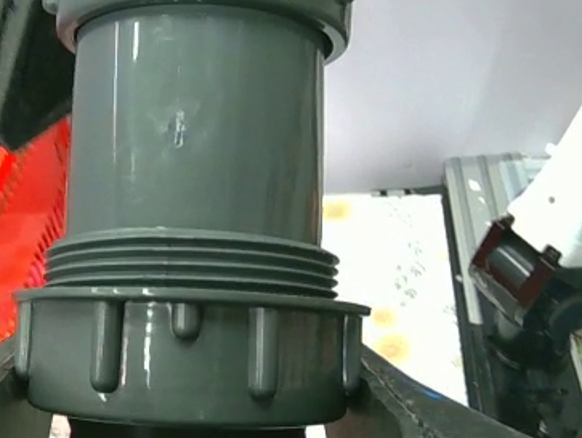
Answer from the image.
### please estimate depth for the surface at [69, 405]
0.092m

### Judging from the image, how far is the surface at [95, 355] from the surface at [69, 405]?
0.010m

### What's the front-to-back distance from the surface at [48, 421] to the surface at [509, 286], relative to the camera?
0.382m

